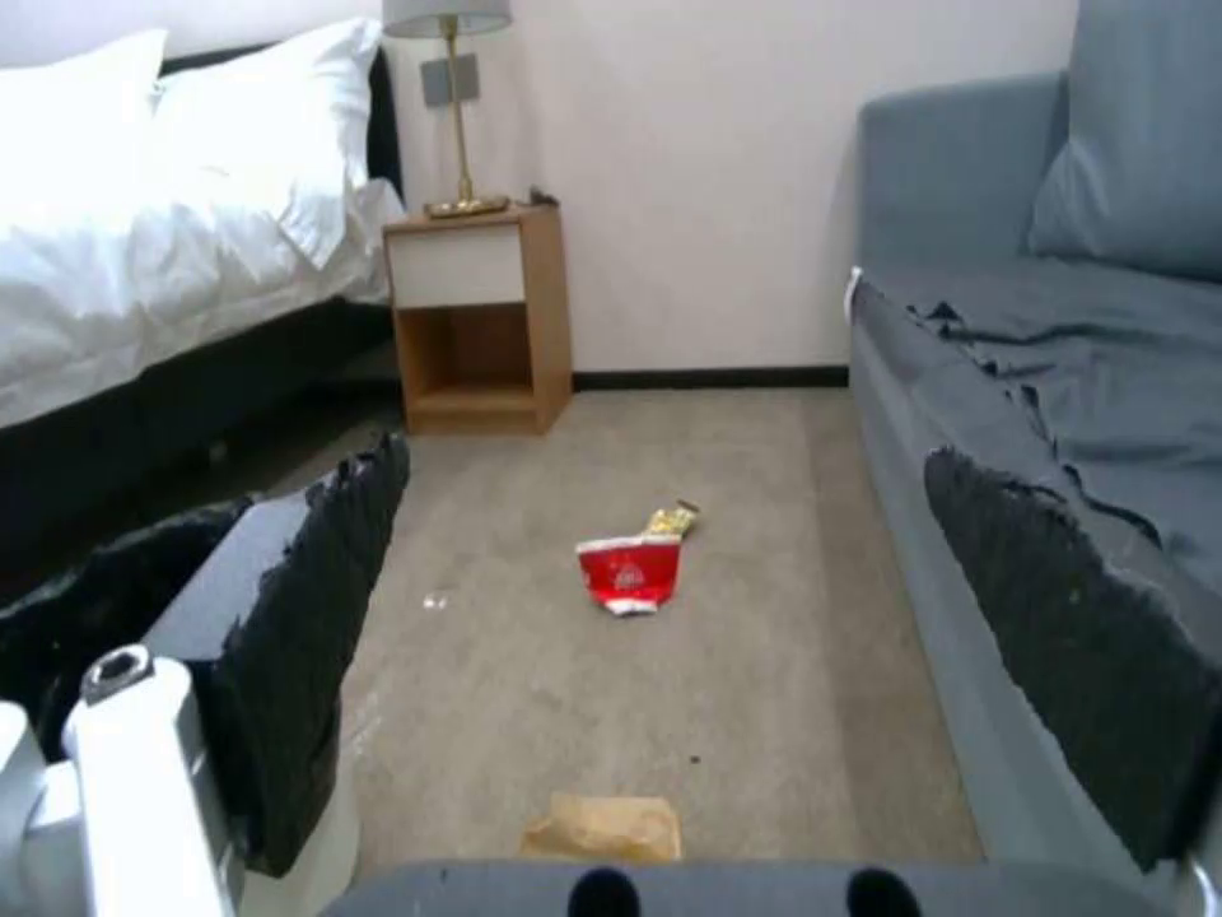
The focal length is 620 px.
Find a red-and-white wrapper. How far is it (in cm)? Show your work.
Location: (630, 571)
Edges: (584, 579), (678, 571)
Apparent size = √((678 − 584)² + (579 − 571)²) = 94 px
True size ≈ 15.4 cm
Depth = focal length × true size ÷ apparent size = 620 × 15.4 ÷ 94 = 101.6 cm
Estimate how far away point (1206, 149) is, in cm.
99.7
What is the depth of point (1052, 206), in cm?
132.8
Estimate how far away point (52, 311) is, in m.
0.878
